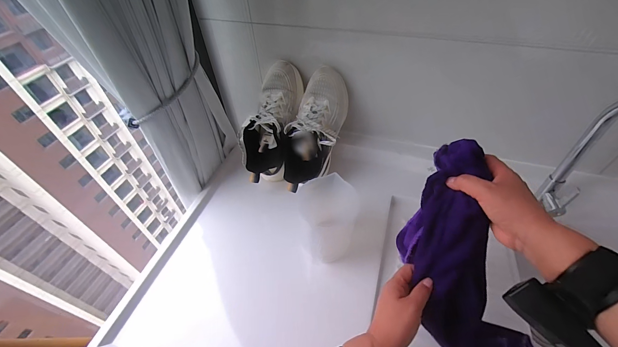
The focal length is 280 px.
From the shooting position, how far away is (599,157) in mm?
602

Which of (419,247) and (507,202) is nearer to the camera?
(507,202)

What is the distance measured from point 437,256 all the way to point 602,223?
1.787 ft

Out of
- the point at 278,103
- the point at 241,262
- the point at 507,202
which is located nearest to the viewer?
the point at 507,202

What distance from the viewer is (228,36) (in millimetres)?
747

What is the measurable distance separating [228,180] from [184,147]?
0.515 feet

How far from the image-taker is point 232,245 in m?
0.709

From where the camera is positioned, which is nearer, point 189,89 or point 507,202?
point 507,202

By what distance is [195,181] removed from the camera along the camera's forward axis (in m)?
0.661

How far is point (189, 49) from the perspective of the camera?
54.6 cm

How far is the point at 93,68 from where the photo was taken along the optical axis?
17.13 inches

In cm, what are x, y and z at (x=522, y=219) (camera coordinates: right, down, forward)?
(21.3, 4.6, 28.0)

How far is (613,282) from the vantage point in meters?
0.234

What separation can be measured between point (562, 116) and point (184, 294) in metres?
0.876

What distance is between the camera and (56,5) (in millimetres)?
350

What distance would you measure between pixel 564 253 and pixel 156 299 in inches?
24.89

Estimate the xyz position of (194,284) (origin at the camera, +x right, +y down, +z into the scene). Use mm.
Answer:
(-259, 252, 631)

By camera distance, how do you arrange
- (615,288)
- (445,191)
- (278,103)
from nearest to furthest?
(615,288) → (445,191) → (278,103)

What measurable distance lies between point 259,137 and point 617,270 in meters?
0.611

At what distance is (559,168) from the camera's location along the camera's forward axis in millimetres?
560

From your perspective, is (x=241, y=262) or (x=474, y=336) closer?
(x=474, y=336)

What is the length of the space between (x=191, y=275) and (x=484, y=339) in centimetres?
56.4

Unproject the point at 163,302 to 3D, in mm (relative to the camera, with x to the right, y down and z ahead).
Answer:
(-293, 261, 563)
